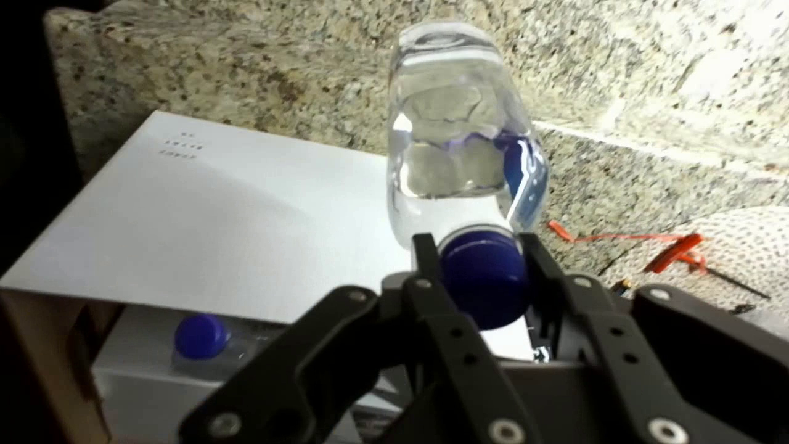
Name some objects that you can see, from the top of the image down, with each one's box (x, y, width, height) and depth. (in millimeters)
1. white cardboard box: [0, 112, 531, 247], 383 mm
2. white woven placemat: [600, 206, 189, 117], 623 mm
3. red cord: [547, 220, 159, 54], 612 mm
4. red plastic clip: [644, 233, 60, 40], 613 mm

